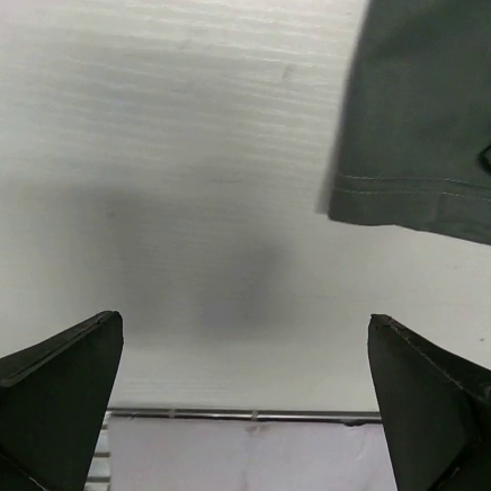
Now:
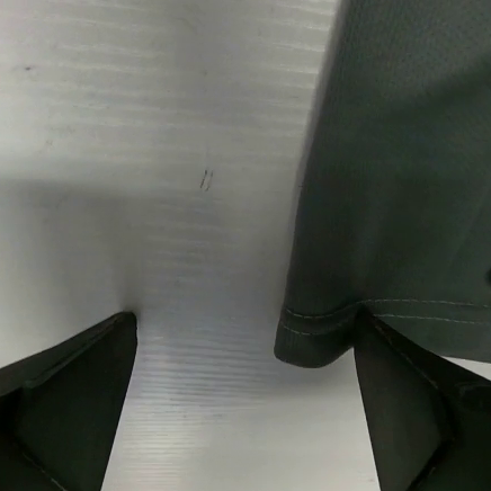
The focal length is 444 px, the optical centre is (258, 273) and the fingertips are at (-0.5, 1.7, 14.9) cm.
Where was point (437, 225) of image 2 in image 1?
[442, 114]
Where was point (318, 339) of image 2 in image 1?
[368, 198]
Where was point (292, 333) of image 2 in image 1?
[346, 193]
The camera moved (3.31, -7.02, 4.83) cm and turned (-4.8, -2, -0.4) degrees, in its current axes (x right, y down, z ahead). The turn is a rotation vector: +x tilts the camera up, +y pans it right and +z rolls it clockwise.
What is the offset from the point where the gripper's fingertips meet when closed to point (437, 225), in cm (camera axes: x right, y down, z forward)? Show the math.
In image 1: (442, 114)
Lens distortion: small
Without the rotation = (442, 114) rotated by (4.8, 2, 0.4) degrees = (469, 69)
Disparity in y = 69 - 225 = -156 px
Pixels from centre = 69 - 273 = -204 px
Depth = (focal length * move down - pixels from centre * move ahead) / disparity = (444 * (-7.02) - (-204) * 4.83) / (-156) = (-3116.88 - (-985.32)) / (-156) = -2131.56 / (-156) = 13.7 cm
Right of the camera = (x - centre x) * depth / focal length = (437 - 258) * 13.7 / 444 = 5.5 cm
Down from the camera = (y - centre y) * depth / focal length = (225 - 273) * 13.7 / 444 = -1.5 cm
Offset = (right, down, depth) - fingertips = (5.5, -1.5, 13.7) - (-0.5, 1.7, 14.9) = (6.0, -3.2, -1.2) cm
Between the fingers? no
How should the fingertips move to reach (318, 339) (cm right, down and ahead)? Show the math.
In image 1: (368, 198)
Lens distortion: small
Without the rotation = (368, 198) rotated by (4.8, 2, 0.4) degrees = (387, 159)
Disparity in y = 159 - 339 = -180 px
Pixels from centre = 159 - 273 = -114 px
Depth = (focal length * move down - pixels from centre * move ahead) / disparity = (444 * (-7.02) - (-114) * 4.83) / (-180) = (-3116.88 - (-550.62)) / (-180) = -2566.26 / (-180) = 14.3 cm
Right of the camera = (x - centre x) * depth / focal length = (318 - 258) * 14.3 / 444 = 1.9 cm
Down from the camera = (y - centre y) * depth / focal length = (339 - 273) * 14.3 / 444 = 2.1 cm
Offset = (right, down, depth) - fingertips = (1.9, 2.1, 14.3) - (-0.5, 1.7, 14.9) = (2.4, 0.4, -0.6) cm
Between the fingers? maybe
